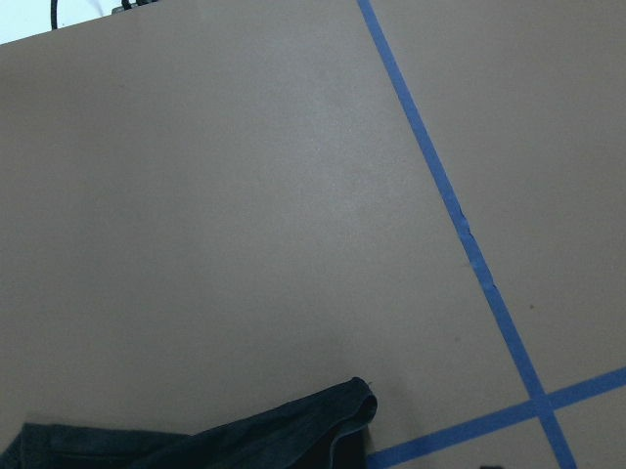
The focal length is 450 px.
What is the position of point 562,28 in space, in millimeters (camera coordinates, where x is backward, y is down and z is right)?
(-374, -170, 206)

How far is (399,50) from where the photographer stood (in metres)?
0.373

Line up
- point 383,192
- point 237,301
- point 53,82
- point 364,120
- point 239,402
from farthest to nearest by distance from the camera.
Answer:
point 53,82 > point 364,120 > point 383,192 > point 237,301 > point 239,402

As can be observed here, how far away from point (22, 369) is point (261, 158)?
0.217 metres

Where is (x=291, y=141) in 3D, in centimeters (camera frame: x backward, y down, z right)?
(-34.8, -7.1, -1.7)

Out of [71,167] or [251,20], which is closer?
[71,167]

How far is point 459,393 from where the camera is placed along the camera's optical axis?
0.927 ft

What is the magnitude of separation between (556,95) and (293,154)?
0.210 meters

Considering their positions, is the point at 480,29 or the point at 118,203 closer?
the point at 118,203

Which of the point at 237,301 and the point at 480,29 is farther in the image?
the point at 480,29

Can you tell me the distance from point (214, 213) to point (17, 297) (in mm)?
147

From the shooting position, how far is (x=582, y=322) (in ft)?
0.963

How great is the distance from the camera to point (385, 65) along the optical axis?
36.8cm

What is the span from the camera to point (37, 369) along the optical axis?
29.7cm

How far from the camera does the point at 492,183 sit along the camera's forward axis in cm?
32.9

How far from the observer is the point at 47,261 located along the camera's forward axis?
32.1 centimetres

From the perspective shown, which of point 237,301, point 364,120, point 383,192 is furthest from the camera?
point 364,120

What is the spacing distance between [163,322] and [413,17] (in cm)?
31.6

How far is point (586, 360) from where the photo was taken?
286mm

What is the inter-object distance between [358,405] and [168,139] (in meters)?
0.239

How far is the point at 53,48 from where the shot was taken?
1.267 ft

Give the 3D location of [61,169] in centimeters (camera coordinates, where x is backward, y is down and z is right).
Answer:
(-34.6, -4.9, -19.4)

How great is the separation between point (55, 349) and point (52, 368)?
0.041 ft
